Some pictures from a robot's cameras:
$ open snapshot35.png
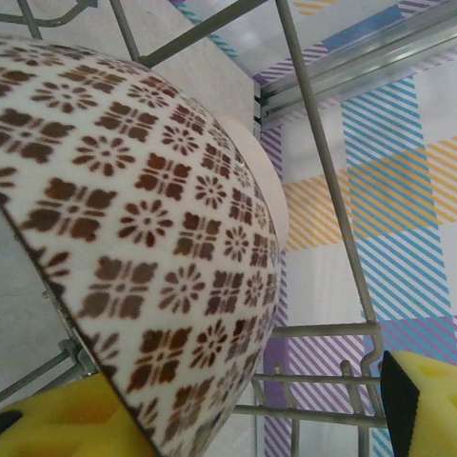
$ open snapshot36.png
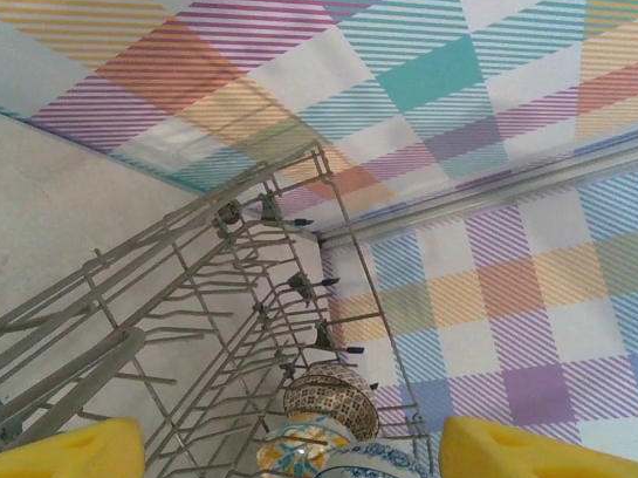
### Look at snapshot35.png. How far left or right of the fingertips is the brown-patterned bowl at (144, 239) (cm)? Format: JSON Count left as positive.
{"left_cm": 2.0}

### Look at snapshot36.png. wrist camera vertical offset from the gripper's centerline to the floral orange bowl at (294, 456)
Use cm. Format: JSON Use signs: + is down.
{"down_cm": 29.7}

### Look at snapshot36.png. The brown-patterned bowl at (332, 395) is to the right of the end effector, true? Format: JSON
{"result": true}

